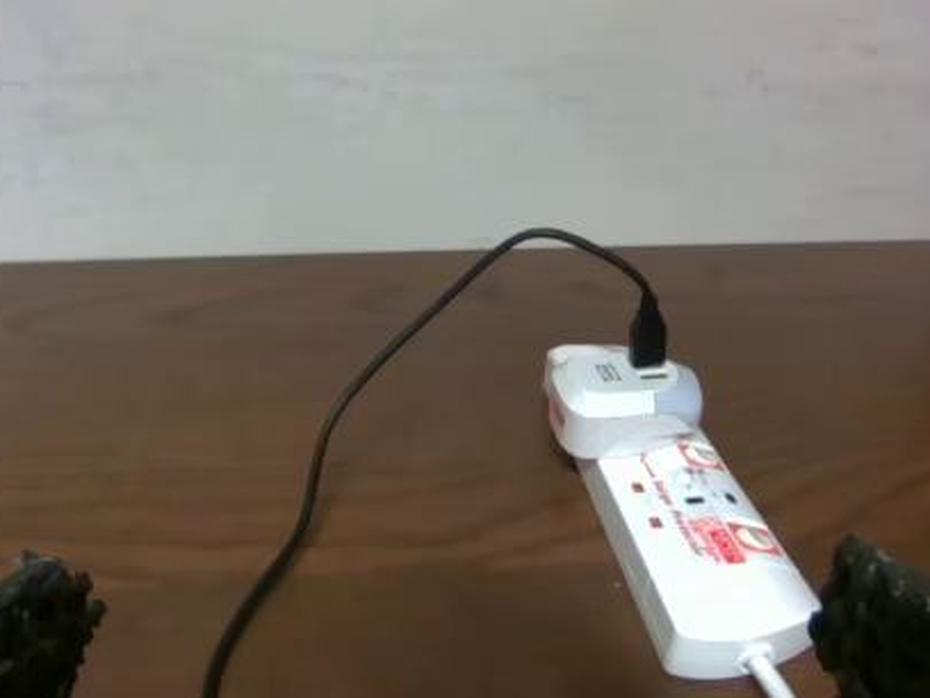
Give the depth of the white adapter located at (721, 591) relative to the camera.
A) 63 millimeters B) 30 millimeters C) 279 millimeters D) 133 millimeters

C) 279 millimeters

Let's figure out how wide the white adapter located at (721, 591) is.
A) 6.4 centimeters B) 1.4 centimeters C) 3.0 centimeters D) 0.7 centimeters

A) 6.4 centimeters

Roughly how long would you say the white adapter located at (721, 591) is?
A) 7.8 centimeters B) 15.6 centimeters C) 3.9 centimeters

B) 15.6 centimeters

